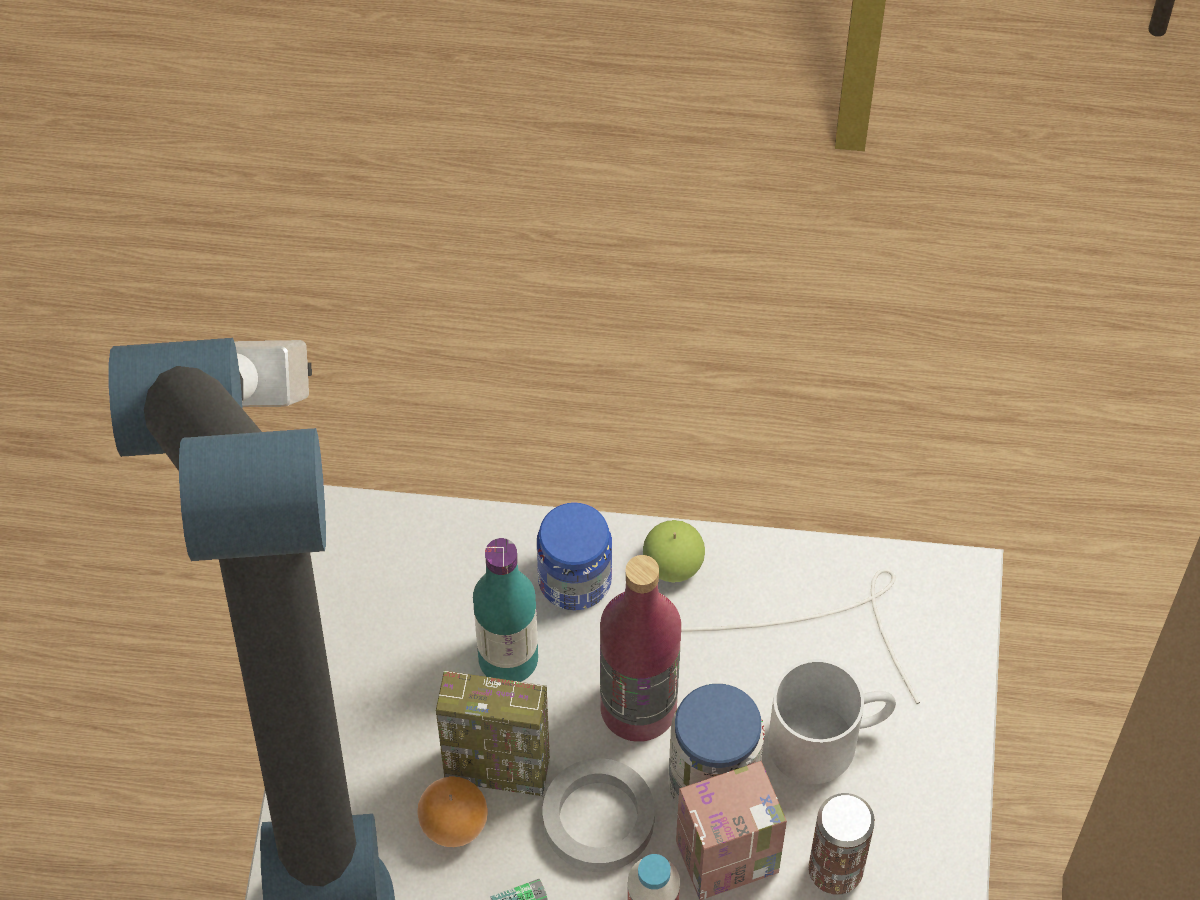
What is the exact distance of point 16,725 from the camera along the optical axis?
12.387 feet

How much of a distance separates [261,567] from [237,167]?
212.5cm

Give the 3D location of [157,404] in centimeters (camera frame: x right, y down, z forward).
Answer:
(-36.5, -3.7, 232.3)

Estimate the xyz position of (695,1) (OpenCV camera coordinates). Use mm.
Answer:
(148, -694, 4365)

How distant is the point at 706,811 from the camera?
2.592 metres

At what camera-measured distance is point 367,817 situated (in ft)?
8.488

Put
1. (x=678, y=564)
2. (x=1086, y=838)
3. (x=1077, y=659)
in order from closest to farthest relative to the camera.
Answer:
(x=678, y=564), (x=1086, y=838), (x=1077, y=659)

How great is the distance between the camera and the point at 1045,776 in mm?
3739

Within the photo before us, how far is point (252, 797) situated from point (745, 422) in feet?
2.874

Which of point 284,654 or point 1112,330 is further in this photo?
point 1112,330

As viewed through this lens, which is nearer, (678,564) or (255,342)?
(255,342)

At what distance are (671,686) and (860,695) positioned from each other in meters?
0.180

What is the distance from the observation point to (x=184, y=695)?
149.47 inches

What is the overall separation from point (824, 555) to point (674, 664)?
284 mm

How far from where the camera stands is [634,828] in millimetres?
2702

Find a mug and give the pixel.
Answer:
(819, 720)

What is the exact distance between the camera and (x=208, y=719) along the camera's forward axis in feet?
12.400

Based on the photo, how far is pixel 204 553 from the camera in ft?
7.003
